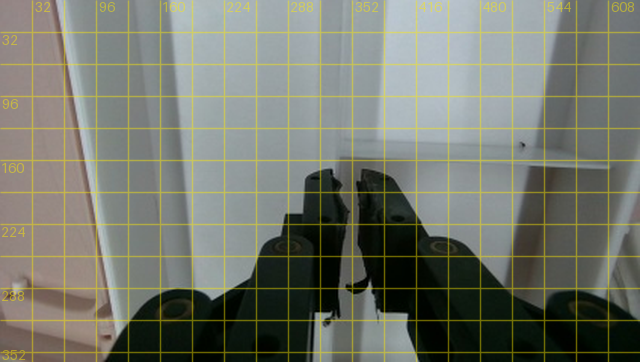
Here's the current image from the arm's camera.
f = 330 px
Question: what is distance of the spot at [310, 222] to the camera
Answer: About 81 mm.

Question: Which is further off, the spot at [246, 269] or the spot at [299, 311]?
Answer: That's the spot at [246, 269].

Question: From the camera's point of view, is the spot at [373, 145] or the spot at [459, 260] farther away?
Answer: That would be the spot at [373, 145].

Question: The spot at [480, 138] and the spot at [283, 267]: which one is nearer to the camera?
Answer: The spot at [283, 267].

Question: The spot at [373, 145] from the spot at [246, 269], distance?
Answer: It comes to 109 mm.

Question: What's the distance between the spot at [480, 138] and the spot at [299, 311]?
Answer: Best guess: 145 mm.

